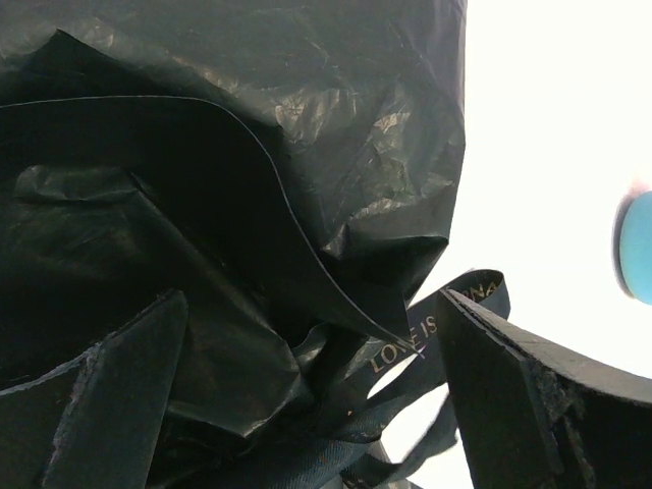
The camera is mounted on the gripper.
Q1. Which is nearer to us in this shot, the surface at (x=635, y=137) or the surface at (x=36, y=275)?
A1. the surface at (x=36, y=275)

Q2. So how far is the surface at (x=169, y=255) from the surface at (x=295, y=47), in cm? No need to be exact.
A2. 8 centimeters

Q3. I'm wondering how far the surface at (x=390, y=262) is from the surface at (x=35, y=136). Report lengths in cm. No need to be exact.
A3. 13 centimeters

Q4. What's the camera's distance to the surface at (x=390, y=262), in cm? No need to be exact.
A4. 18 centimeters

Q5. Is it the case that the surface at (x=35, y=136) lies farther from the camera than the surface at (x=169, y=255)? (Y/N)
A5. N

